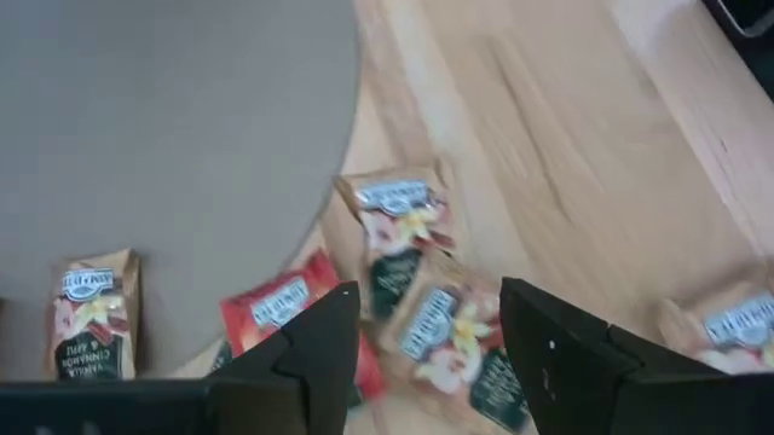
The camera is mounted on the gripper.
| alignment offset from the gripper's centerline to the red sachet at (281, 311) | 6cm to the left, then 5cm down |
